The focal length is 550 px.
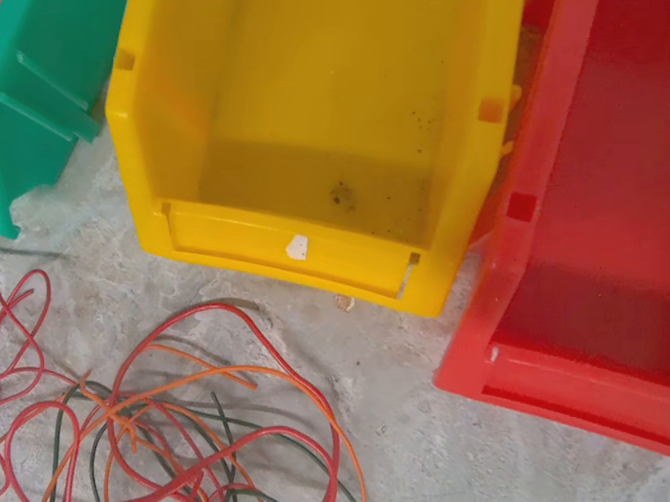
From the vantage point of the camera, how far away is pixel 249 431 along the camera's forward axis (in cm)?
24.6

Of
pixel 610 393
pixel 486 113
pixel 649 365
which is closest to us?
pixel 486 113

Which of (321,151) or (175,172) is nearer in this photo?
(175,172)

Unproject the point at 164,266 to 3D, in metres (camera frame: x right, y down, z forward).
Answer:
(-0.082, 0.008, 0.252)

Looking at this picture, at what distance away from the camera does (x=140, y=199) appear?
200 millimetres

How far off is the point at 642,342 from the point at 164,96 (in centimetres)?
20.7

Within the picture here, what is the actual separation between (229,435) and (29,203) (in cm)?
14.7

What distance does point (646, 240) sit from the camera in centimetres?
24.1

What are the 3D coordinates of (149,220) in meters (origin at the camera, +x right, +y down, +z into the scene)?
(-0.073, -0.011, 0.206)

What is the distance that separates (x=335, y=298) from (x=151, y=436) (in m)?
0.105

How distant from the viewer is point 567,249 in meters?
0.242

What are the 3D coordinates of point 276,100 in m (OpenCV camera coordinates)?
(-0.029, -0.063, 0.251)

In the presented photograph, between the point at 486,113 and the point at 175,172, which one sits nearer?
the point at 486,113

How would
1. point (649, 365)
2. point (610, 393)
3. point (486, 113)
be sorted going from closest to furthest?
1. point (486, 113)
2. point (610, 393)
3. point (649, 365)

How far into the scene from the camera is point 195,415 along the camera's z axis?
0.244 meters

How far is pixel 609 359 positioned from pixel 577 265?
37mm

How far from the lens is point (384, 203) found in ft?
0.803

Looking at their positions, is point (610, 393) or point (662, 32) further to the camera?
point (662, 32)

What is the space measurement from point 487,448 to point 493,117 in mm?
135

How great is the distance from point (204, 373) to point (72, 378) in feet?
0.222

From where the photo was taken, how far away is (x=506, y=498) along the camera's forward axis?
0.240 meters

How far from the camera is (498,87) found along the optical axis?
17.1 centimetres

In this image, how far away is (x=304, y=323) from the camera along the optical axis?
247 mm
